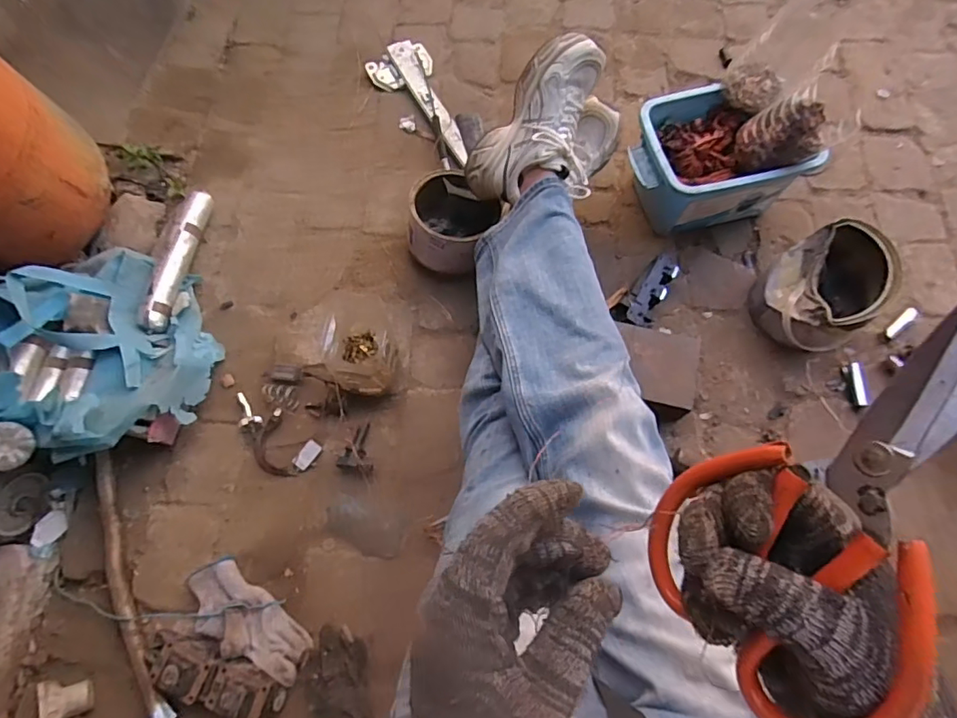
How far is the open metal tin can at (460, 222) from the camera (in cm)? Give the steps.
Opposite edges: (454, 169), (454, 276)
Actual span: about 17.6 cm
Span in pixels = 276 - 169 = 107 px
Focal length: about 540 px
Distance = focal length * actual span / span in pixels = 540 * 17.6 / 107 = 88.8 cm
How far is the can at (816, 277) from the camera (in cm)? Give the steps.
Opposite edges: (766, 336), (887, 237)
Actual span: about 23.8 cm
Span in pixels = sqrt((887 - 766)^2 + (336 - 237)^2) = 156 px
Distance = focal length * actual span / span in pixels = 540 * 23.8 / 156 = 82.4 cm
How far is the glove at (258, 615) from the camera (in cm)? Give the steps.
Opposite edges: (188, 579), (295, 680)
Actual span: about 21.1 cm
Span in pixels = sqrt((295 - 188)^2 + (680 - 579)^2) = 147 px
Distance = focal length * actual span / span in pixels = 540 * 21.1 / 147 = 77.5 cm
